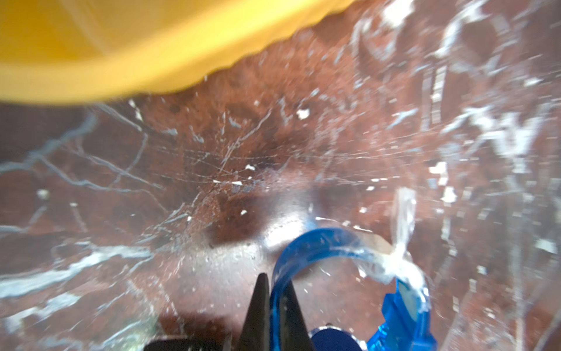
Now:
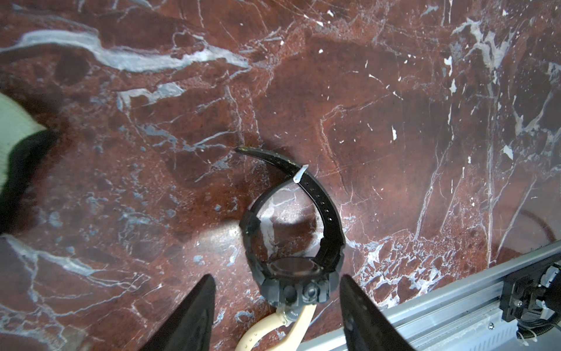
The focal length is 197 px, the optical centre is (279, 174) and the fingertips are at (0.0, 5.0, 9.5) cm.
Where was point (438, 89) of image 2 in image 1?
[425, 205]
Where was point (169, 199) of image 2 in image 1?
out of view
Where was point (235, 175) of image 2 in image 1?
out of view
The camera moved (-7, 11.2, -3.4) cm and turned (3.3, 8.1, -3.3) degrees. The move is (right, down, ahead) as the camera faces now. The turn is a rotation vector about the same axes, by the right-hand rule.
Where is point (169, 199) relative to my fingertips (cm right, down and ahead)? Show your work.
Match in image 1: out of view, so can't triangulate
Depth: about 13.0 cm
Right of the camera = (x - centre x) * depth / focal length = (169 - 279) * 13.0 / 197 = -7.3 cm
Down from the camera = (y - centre y) * depth / focal length = (199 - 174) * 13.0 / 197 = 1.6 cm
From the fingertips = (right, down, depth) - fingertips = (-7.3, 1.6, 13.0) - (0.0, 5.0, 9.5) = (-7.3, -3.4, 3.5) cm
Would closing now pinch that exact spot? no
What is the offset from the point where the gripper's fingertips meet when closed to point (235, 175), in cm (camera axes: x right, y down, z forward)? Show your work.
Match in image 1: out of view, so can't triangulate
Depth: about 14.1 cm
Right of the camera = (x - centre x) * depth / focal length = (235 - 279) * 14.1 / 197 = -3.1 cm
Down from the camera = (y - centre y) * depth / focal length = (175 - 174) * 14.1 / 197 = 0.1 cm
From the fingertips = (right, down, depth) - fingertips = (-3.1, 0.1, 14.1) - (0.0, 5.0, 9.5) = (-3.1, -4.9, 4.6) cm
Would closing now pinch that exact spot? no
